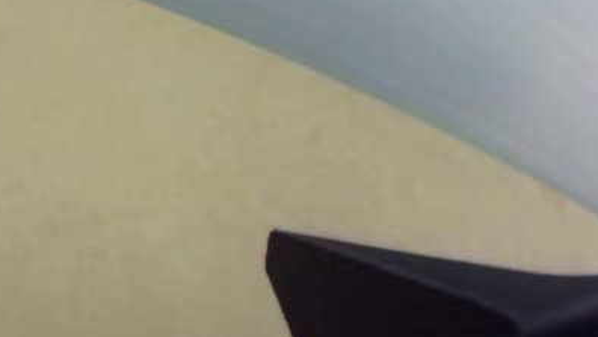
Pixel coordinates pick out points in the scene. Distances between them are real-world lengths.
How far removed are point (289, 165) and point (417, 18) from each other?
0.839 ft

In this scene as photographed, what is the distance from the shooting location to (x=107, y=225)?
0.886 feet

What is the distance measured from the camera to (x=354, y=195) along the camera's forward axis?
14.57 inches

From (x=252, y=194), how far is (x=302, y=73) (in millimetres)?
131

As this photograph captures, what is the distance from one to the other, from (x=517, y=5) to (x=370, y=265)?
0.503 m

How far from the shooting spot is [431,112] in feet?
1.985

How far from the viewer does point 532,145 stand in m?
0.632

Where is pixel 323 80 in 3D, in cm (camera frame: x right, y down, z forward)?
(2.2, -7.0, 42.5)

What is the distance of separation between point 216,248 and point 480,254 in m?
0.225

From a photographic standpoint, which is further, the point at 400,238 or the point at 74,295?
the point at 400,238

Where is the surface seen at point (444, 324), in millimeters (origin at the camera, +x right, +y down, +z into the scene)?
(21, 21, 67)

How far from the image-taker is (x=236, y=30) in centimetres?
54.0

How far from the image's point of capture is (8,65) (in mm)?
292

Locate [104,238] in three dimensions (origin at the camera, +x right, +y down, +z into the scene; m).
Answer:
(-0.102, 0.039, 0.265)

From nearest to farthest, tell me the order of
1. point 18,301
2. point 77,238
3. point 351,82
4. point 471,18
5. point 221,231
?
point 18,301, point 77,238, point 221,231, point 471,18, point 351,82

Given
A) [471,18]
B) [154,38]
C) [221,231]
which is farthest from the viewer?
[471,18]

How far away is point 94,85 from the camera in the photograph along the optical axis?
316mm

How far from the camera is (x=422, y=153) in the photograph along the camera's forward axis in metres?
0.434

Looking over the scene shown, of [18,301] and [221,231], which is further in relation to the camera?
[221,231]

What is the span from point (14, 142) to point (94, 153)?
0.048 m

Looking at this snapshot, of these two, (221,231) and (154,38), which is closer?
(221,231)

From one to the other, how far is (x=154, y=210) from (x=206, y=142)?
0.211 feet

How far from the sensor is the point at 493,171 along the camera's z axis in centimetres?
47.1
